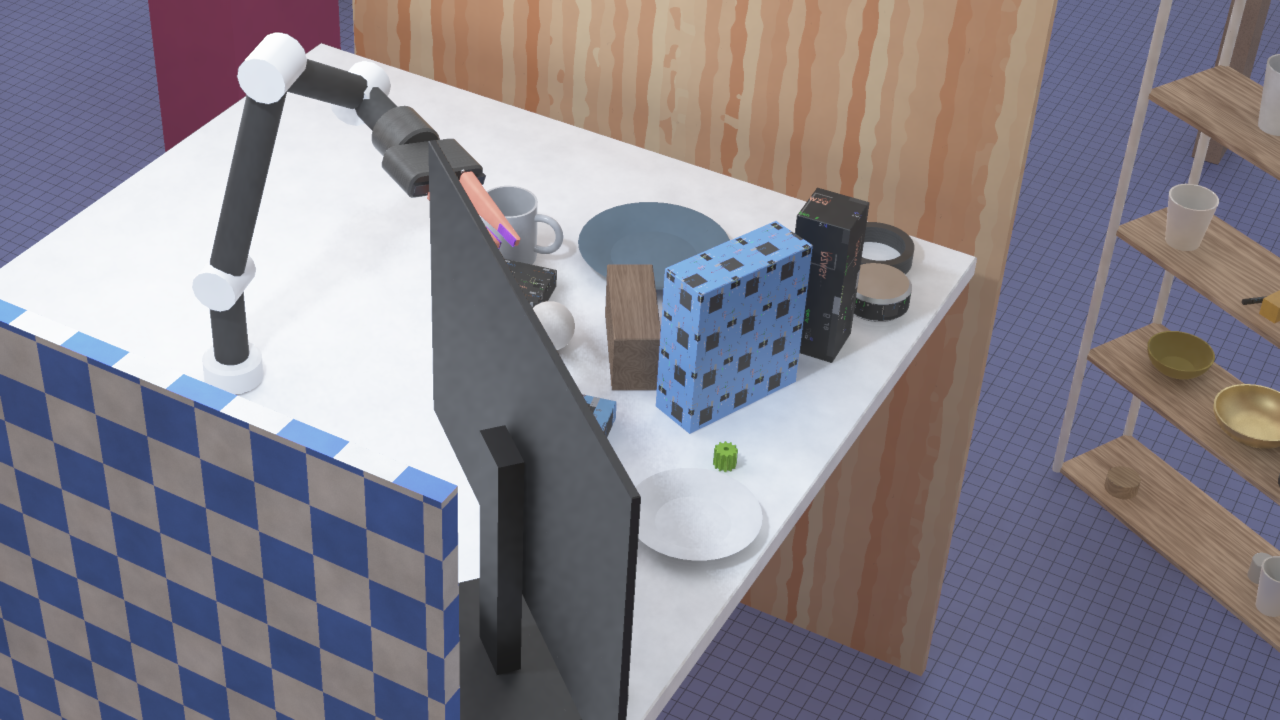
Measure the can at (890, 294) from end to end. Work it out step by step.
Physical size: about 6.6 cm
Opposite edges: (857, 289), (910, 297)
Size in the image = sqrt((910 - 857)^2 + (297 - 289)^2) = 54 px
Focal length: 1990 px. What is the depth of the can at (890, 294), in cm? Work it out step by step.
Distance from the camera = focal length * physical size / size in the image = 1990 * 6.6 / 54 = 243.2 cm
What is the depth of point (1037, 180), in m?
4.38
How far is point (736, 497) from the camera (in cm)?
217.8
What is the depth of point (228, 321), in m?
2.24
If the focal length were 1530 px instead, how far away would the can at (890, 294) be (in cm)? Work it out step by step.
Distance from the camera = focal length * physical size / size in the image = 1530 * 6.6 / 54 = 187.0 cm
